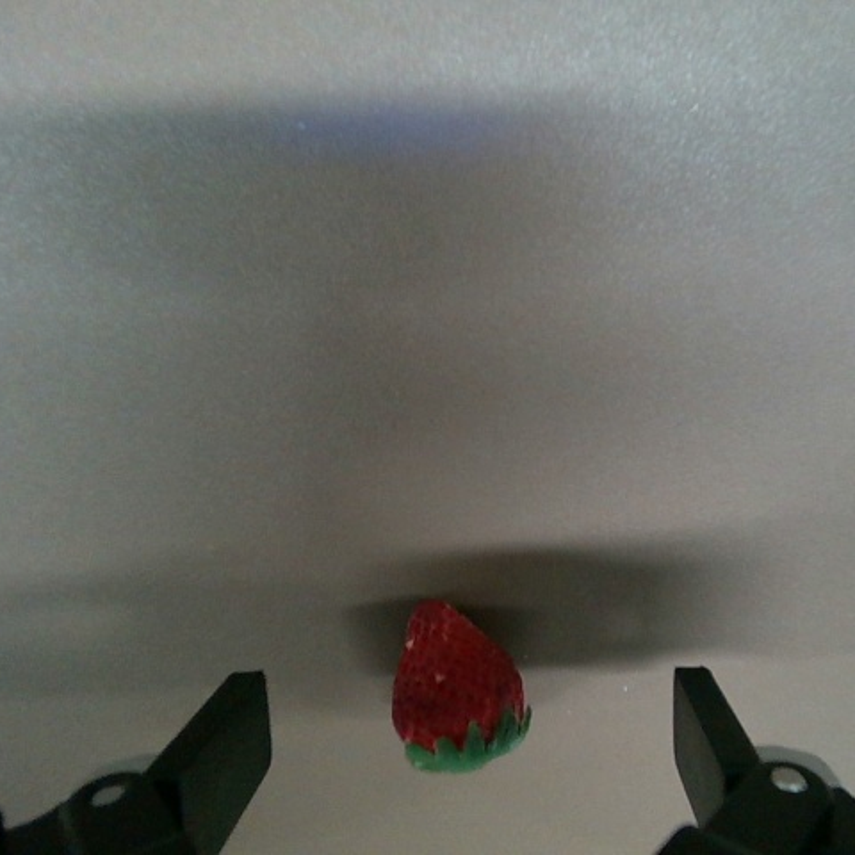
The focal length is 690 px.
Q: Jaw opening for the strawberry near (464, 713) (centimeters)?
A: 3
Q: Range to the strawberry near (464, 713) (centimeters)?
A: 15
